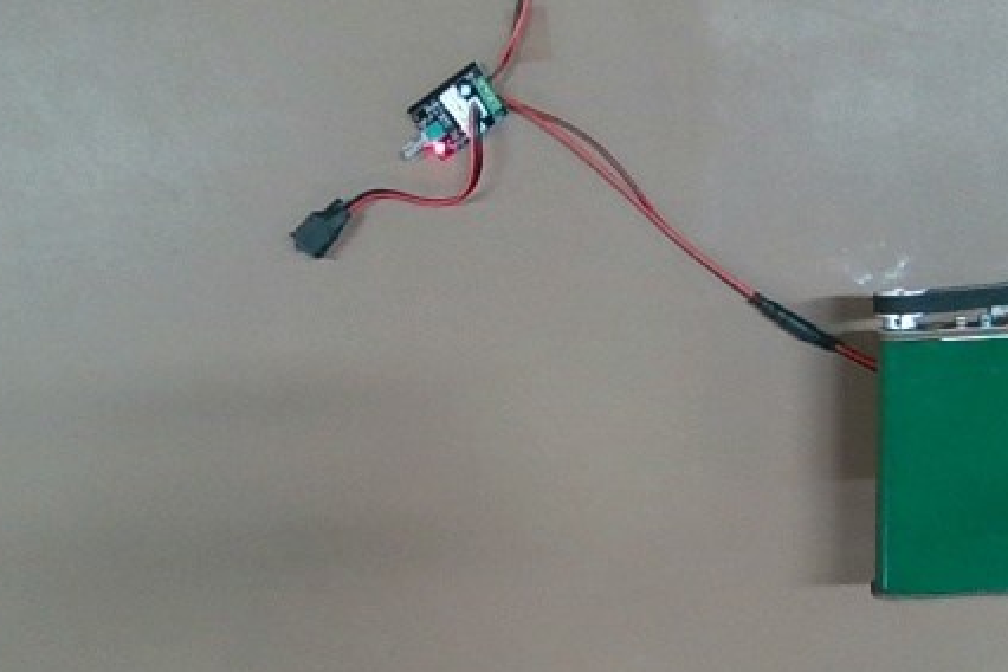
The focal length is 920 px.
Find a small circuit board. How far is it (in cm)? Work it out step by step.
Location: (462, 107)
Opposite edges: (403, 150), (490, 89)
Apparent size = sqrt((490 - 403)**2 + (150 - 89)**2) = 106 px
Real size ~ 6.3 cm
Depth = focal length * real size / apparent size = 920 * 6.3 / 106 = 54.7 cm
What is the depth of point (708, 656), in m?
0.622
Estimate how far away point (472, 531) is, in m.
0.605
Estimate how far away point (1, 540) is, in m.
0.615
